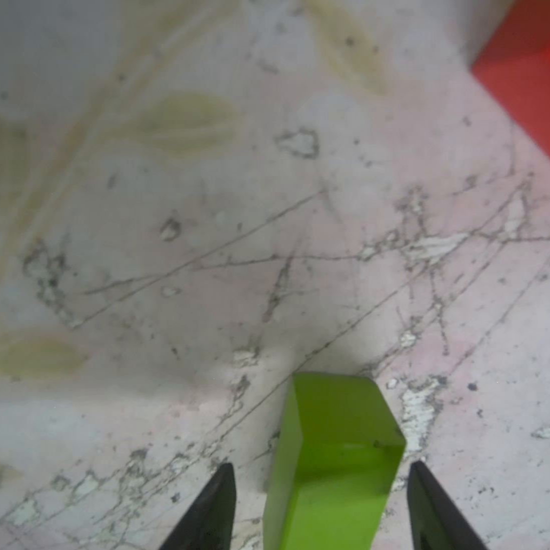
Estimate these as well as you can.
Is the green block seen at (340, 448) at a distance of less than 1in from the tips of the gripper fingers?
yes
